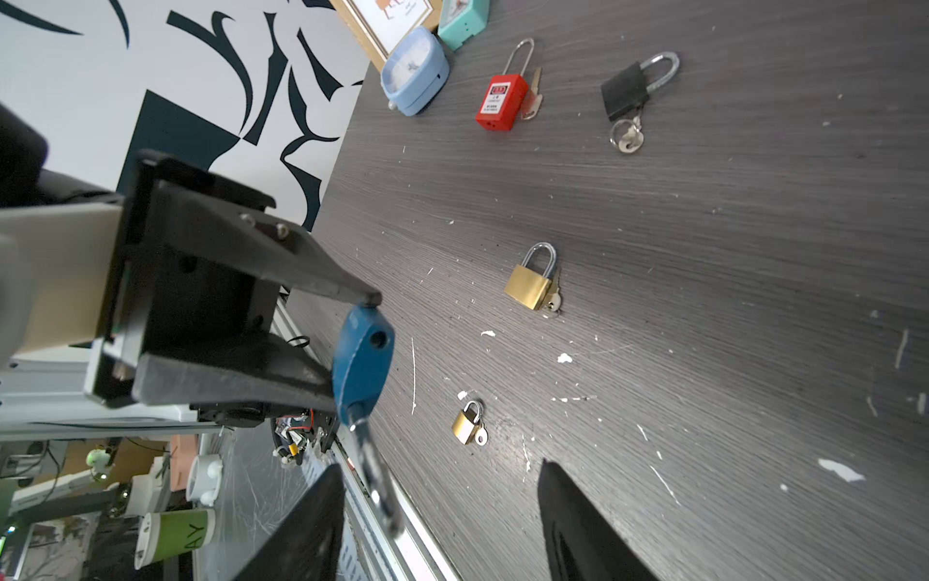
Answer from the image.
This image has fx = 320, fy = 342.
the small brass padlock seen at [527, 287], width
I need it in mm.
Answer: Approximately 31 mm.
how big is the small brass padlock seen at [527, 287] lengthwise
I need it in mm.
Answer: Approximately 54 mm.
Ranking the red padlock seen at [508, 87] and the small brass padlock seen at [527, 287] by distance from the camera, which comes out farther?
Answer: The red padlock.
